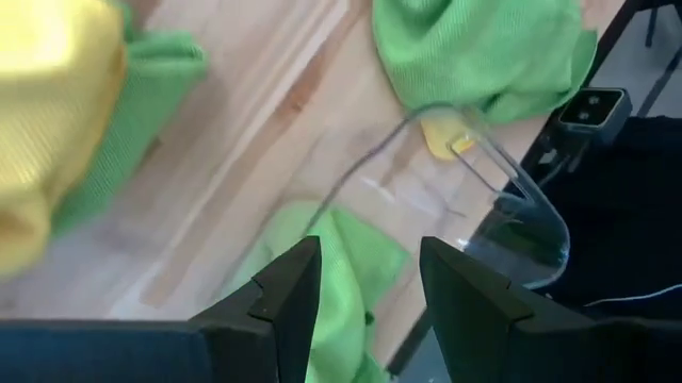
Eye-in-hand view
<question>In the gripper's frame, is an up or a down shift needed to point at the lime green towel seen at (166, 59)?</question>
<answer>Move the gripper up.</answer>
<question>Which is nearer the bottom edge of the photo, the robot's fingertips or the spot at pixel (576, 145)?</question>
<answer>The robot's fingertips are nearer the bottom of the photo than the spot at pixel (576, 145).</answer>
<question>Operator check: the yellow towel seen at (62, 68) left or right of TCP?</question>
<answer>Should be left.</answer>
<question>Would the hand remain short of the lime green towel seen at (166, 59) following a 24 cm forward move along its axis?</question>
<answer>No.</answer>
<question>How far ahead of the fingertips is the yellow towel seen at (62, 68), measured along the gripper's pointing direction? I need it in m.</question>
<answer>About 0.034 m, forward only.</answer>
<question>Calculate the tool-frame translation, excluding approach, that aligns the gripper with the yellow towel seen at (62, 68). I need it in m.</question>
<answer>Move the gripper 0.112 m left and 0.056 m up.</answer>
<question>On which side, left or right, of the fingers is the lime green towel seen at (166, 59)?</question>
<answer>Looks like left.</answer>
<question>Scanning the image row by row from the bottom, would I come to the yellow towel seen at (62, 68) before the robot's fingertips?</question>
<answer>No.</answer>
